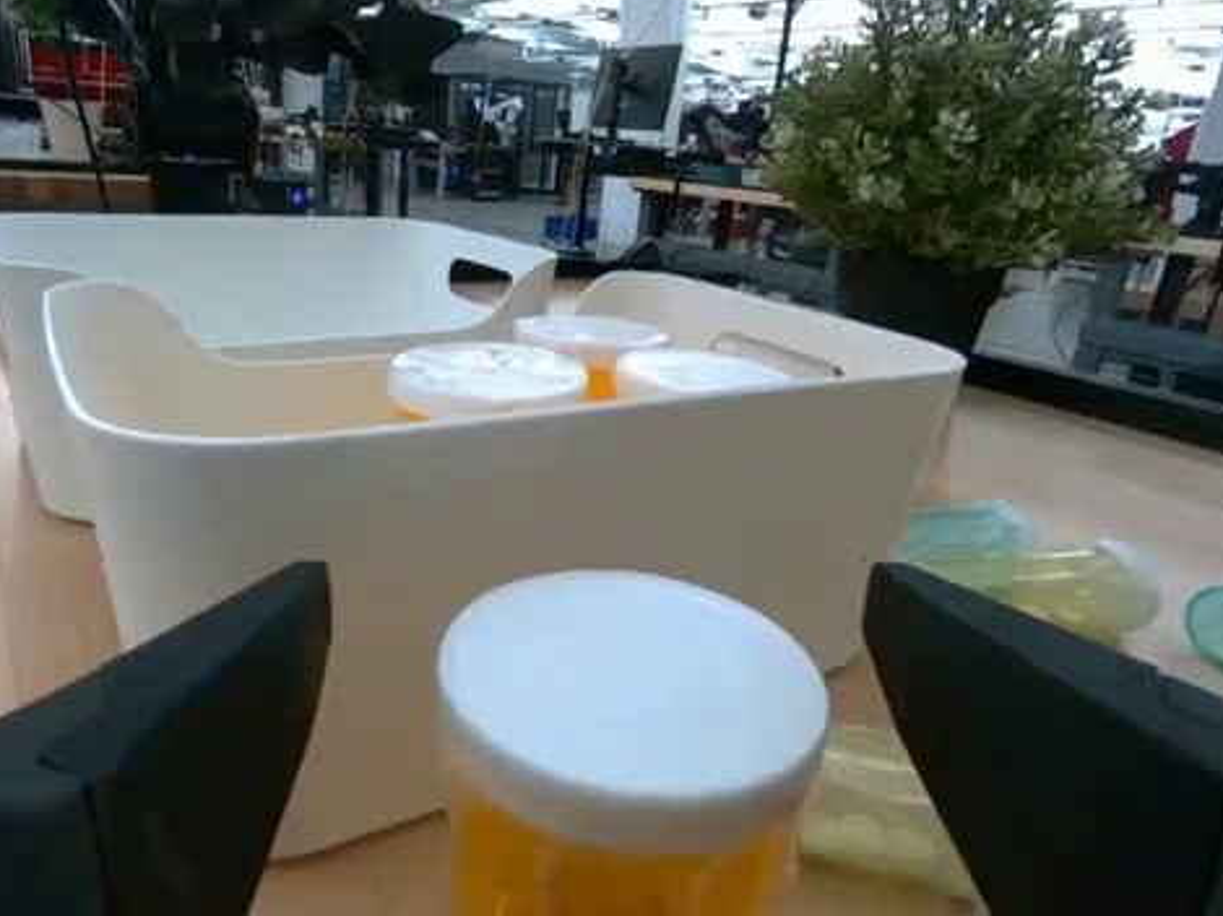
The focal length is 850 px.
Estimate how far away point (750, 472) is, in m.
0.167
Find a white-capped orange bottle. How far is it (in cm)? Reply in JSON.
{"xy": [594, 339], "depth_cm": 23.5}
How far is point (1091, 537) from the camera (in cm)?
31.3
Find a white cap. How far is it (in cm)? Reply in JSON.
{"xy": [633, 696], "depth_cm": 9.3}
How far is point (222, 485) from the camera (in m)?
0.114
